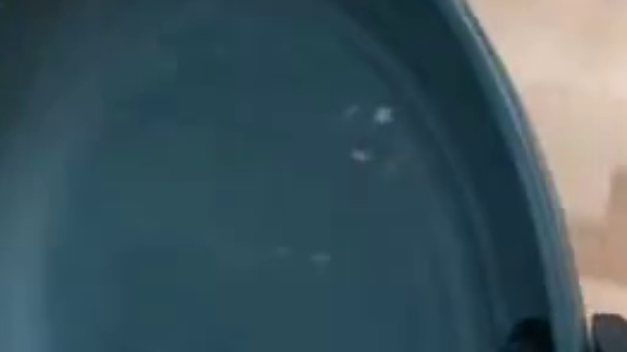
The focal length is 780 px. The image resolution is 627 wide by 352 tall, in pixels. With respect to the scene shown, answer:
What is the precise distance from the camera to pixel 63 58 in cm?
17.3

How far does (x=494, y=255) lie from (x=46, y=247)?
0.106m

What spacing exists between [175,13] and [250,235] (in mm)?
44

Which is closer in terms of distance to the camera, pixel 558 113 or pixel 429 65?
pixel 429 65

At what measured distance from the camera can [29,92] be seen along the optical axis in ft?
0.589

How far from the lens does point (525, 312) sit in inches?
4.22

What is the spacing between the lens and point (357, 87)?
0.129m

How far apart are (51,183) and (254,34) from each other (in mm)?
63

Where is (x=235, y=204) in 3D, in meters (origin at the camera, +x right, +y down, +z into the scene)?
(-0.013, 0.005, 0.147)

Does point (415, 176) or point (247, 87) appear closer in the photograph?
point (415, 176)

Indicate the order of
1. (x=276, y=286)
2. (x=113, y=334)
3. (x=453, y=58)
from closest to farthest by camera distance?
(x=453, y=58) → (x=276, y=286) → (x=113, y=334)

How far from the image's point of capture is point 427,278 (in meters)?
0.121

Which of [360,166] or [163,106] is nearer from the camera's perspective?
[360,166]

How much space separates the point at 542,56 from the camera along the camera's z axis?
0.627 feet

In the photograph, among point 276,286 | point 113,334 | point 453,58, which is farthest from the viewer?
point 113,334

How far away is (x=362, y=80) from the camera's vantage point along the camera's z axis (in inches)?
5.05

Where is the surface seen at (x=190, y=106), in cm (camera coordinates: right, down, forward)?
(-2.2, -1.3, 15.4)

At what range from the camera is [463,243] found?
0.382 ft

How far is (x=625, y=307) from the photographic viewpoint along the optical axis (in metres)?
0.175

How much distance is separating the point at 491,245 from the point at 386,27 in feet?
0.123

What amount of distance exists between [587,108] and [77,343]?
127 mm

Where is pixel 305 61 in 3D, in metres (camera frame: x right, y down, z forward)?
(-0.001, -0.019, 0.136)
